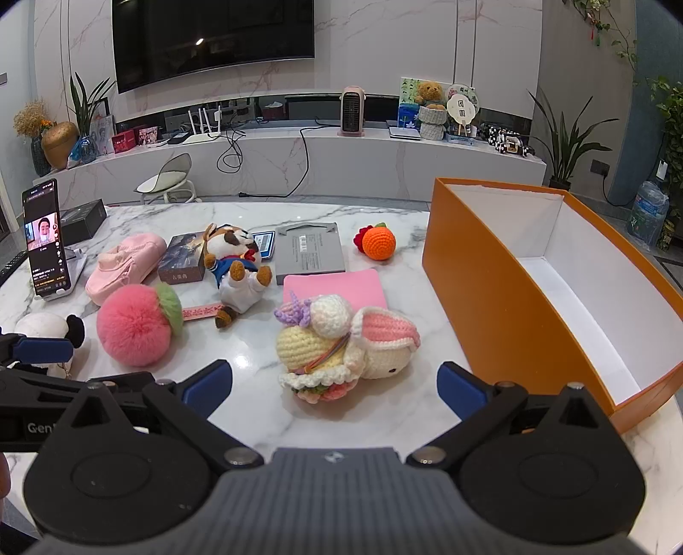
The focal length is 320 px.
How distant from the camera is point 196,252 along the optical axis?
1.265ft

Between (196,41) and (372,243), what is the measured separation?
164.5 cm

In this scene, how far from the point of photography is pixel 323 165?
144.0cm

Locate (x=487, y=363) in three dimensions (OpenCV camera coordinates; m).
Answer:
(0.129, 0.064, 0.247)

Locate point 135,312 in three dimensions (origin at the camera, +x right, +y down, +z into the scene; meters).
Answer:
(-0.180, 0.022, 0.248)

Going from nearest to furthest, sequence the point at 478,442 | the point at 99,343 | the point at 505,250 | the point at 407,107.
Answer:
the point at 478,442, the point at 505,250, the point at 99,343, the point at 407,107

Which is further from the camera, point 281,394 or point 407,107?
point 407,107

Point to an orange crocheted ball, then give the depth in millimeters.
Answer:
[378, 243], 387 millimeters

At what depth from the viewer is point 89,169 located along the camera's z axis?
4.941 feet

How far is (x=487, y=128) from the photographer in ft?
4.743

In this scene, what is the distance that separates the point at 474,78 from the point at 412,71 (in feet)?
1.100

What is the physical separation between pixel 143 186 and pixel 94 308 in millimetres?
1273

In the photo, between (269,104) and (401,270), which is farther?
(269,104)

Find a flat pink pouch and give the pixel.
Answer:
(337, 288)

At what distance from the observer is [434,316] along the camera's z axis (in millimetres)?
330

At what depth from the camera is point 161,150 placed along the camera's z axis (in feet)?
4.724

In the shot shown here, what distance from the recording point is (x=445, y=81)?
132.4 centimetres

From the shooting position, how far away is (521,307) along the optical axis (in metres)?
0.197

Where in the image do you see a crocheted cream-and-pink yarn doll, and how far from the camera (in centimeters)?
(342, 346), 22.5 centimeters

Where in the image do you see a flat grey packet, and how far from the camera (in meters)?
[310, 248], 0.386 meters

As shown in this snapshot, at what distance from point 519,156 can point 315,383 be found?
1.602 meters
